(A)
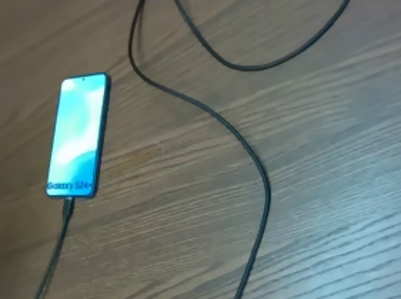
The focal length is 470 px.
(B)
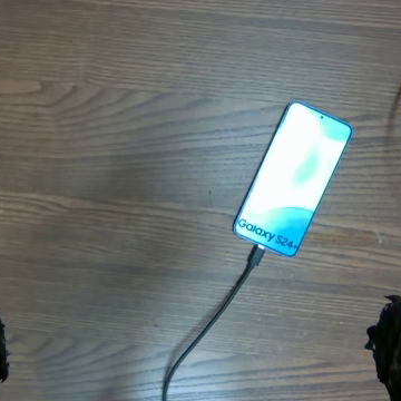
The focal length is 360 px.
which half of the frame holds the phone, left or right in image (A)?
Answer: left
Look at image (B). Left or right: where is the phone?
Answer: right
